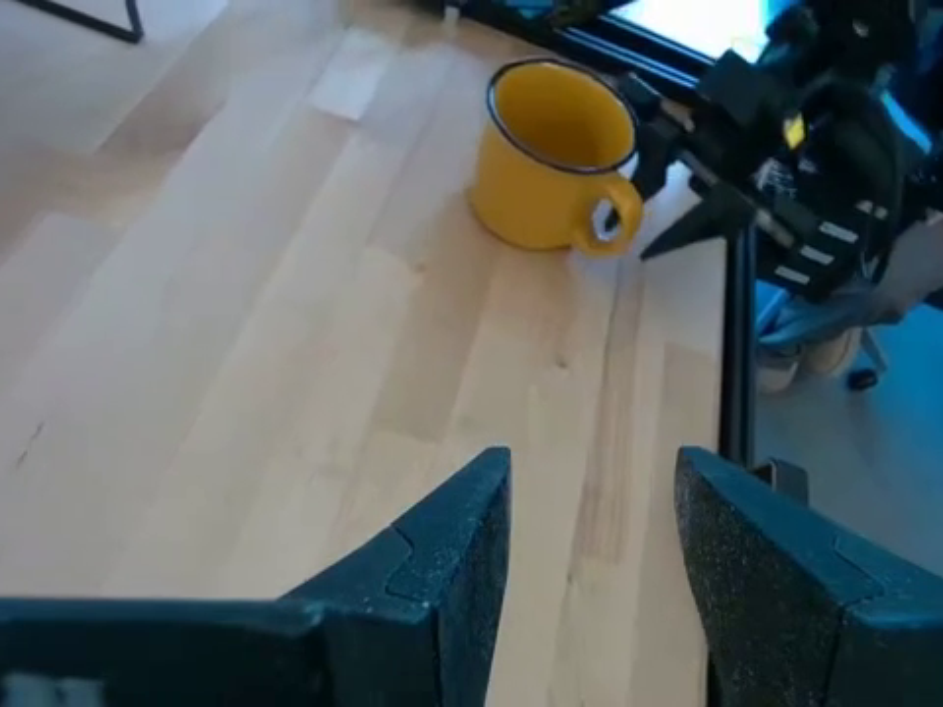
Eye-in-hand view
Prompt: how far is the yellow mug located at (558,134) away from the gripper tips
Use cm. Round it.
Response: around 44 cm

